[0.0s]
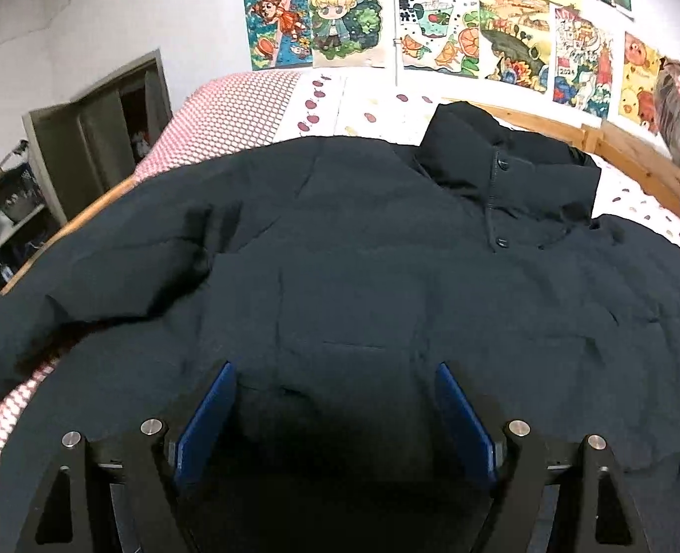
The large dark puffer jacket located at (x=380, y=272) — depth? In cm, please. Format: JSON {"value_cm": 18.7}
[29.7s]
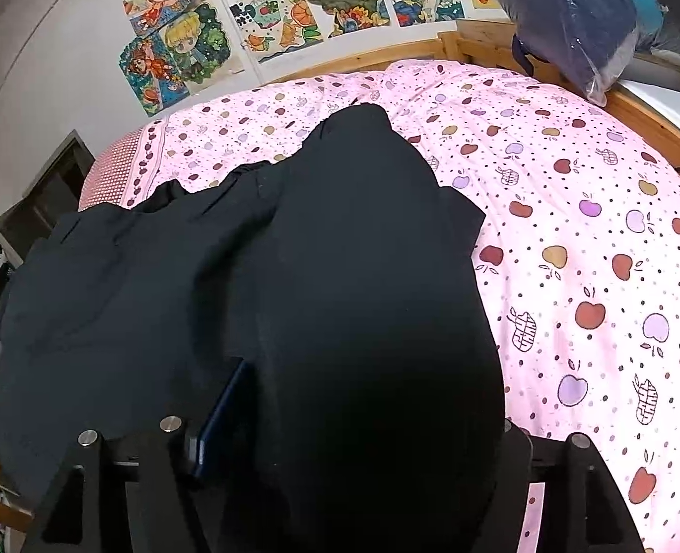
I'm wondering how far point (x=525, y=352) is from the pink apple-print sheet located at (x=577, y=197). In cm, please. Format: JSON {"value_cm": 11.4}
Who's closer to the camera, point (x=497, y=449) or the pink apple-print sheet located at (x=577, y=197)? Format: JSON {"value": "point (x=497, y=449)"}
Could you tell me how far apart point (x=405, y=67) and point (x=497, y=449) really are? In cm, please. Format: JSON {"value_cm": 60.5}
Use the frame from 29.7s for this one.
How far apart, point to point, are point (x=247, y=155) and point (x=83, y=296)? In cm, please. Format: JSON {"value_cm": 37.0}
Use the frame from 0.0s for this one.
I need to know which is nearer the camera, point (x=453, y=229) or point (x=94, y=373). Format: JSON {"value": "point (x=94, y=373)"}
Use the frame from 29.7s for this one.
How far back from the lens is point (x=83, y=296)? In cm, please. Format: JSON {"value_cm": 13.6}
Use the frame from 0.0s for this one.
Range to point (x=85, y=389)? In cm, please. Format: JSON {"value_cm": 9.7}
